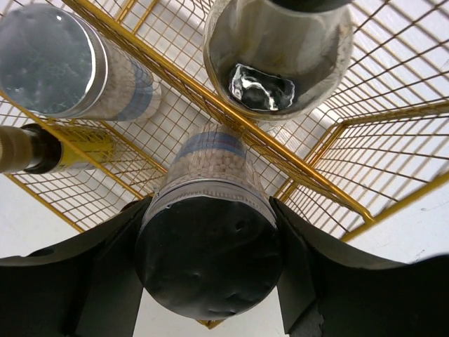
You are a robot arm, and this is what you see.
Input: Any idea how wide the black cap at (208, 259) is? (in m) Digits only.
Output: 0.055
